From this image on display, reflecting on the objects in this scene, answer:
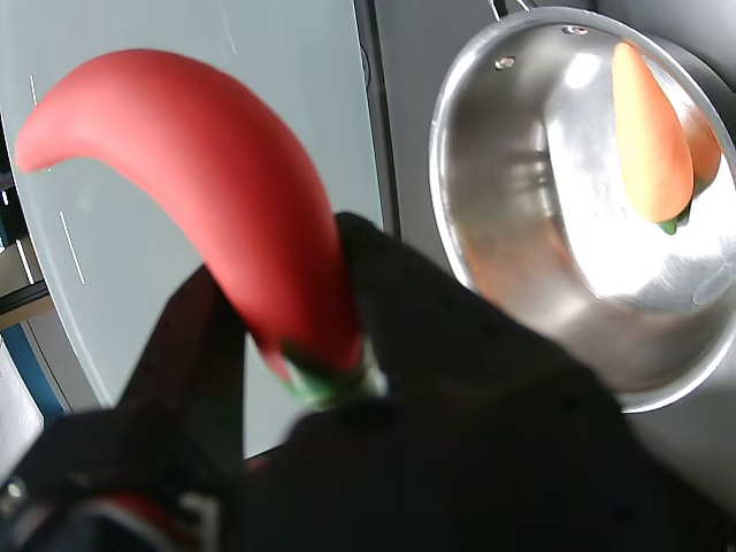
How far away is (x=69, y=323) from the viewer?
43.3 cm

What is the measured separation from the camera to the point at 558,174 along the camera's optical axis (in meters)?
0.321

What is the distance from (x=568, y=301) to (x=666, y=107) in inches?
6.73

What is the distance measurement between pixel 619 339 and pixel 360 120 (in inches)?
13.83

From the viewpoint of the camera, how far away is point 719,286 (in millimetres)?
226

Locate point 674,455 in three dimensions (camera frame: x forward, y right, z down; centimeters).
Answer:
(29.8, 25.0, 13.9)

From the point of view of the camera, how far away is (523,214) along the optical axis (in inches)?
12.94

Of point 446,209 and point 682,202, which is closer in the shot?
point 682,202

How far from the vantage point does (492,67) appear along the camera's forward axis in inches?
10.21

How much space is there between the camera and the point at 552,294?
0.321 meters

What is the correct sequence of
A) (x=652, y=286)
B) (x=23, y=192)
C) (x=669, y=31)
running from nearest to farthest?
1. (x=669, y=31)
2. (x=652, y=286)
3. (x=23, y=192)

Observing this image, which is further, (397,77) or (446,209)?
(397,77)

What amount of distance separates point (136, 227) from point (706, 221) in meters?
0.469

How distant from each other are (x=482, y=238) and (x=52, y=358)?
342.0 centimetres

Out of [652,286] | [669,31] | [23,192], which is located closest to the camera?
[669,31]

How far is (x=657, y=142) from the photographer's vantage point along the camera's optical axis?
0.619 ft

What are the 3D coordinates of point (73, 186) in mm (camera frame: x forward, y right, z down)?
(395, -265, -87)

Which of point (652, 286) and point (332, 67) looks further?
point (332, 67)

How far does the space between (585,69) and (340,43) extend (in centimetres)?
28.3

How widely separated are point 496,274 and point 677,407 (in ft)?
0.585

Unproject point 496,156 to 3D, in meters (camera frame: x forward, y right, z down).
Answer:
(0.313, 0.093, -0.081)

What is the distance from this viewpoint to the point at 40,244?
1.302 feet

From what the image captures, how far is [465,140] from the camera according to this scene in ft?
0.982
